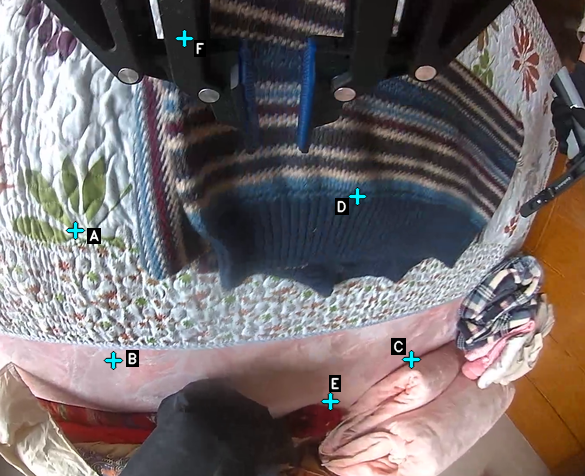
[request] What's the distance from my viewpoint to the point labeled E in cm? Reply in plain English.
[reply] It's roughly 62.3 centimeters from the lens.
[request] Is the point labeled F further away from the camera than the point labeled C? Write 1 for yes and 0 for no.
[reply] 0
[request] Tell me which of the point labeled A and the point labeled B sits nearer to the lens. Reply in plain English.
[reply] Should be the point labeled A.
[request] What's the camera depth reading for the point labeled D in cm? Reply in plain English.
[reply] 22.7 centimeters, roughly.
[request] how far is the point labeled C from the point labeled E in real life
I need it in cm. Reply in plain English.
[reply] The distance is about 25.7 centimeters.
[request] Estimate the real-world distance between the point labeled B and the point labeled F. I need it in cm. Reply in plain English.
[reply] Close to 38.2 centimeters.
